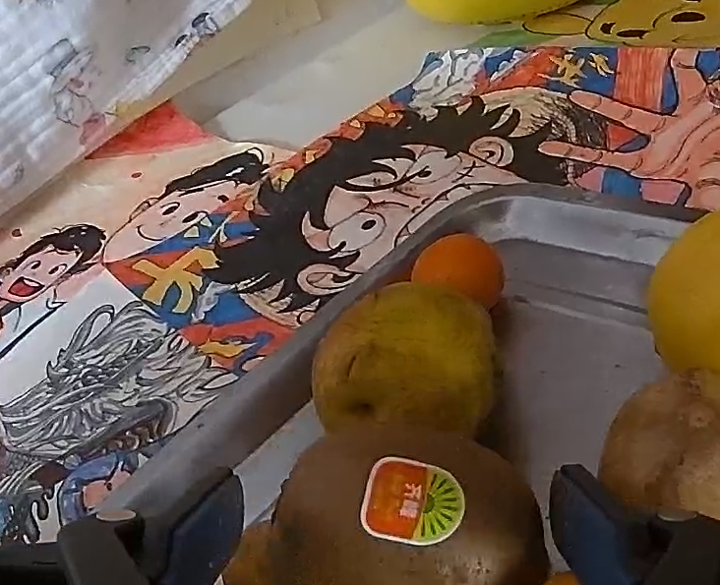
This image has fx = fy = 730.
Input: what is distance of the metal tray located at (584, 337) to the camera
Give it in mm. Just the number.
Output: 237
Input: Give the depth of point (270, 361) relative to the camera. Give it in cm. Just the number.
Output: 26.5
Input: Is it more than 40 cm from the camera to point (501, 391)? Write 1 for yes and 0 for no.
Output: 0
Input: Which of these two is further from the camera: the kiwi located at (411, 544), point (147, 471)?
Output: point (147, 471)
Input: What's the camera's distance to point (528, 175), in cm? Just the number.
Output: 33.6
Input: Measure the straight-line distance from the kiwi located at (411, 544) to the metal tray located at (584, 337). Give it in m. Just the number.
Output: 0.118
